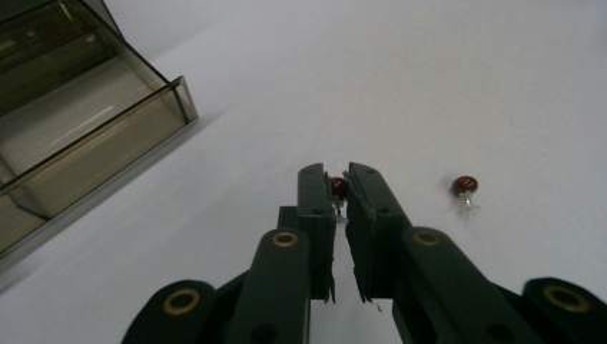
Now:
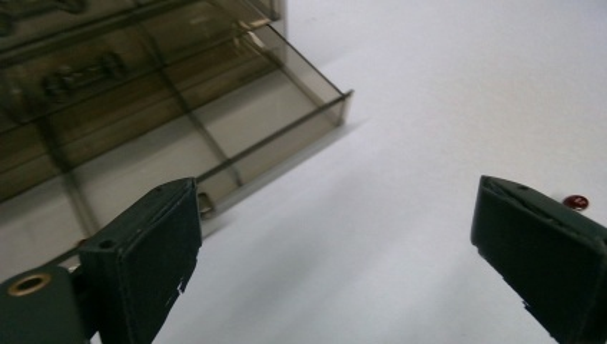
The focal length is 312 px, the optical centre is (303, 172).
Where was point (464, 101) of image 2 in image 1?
[348, 72]
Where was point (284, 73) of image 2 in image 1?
[122, 60]
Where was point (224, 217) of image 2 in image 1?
[23, 264]
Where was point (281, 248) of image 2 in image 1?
[101, 296]
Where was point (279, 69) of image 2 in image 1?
[116, 56]
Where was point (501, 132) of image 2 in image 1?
[389, 107]
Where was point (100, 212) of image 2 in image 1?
out of view
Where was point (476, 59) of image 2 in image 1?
[365, 21]
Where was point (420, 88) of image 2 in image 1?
[296, 62]
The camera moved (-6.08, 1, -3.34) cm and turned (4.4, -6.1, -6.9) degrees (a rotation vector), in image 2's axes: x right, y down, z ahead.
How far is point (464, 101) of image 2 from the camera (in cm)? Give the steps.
Match in image 1: (348, 72)
Lens distortion: small
With the camera's turn undone = (348, 72) rotated by (-4.4, 6.1, 6.9) degrees = (392, 104)
Disparity in x = 392 - 464 = -72 px
Pixels from centre = 392 - 303 = 89 px
Depth = (focal length * move right - pixels from centre * move ahead) / disparity = (312 * (-6.08) - 89 * (-3.34)) / (-72) = (-1896.96 - (-297.26)) / (-72) = -1599.7 / (-72) = 22.2 cm
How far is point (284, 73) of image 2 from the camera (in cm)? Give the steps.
Match in image 1: (122, 60)
Lens distortion: small
With the camera's turn undone = (122, 60) rotated by (-4.4, 6.1, 6.9) degrees = (180, 74)
Disparity in x = 180 - 284 = -104 px
Pixels from centre = 180 - 303 = -123 px
Depth = (focal length * move right - pixels from centre * move ahead) / disparity = (312 * (-6.08) - (-123) * (-3.34)) / (-104) = (-1896.96 - 410.82) / (-104) = -2307.78 / (-104) = 22.2 cm
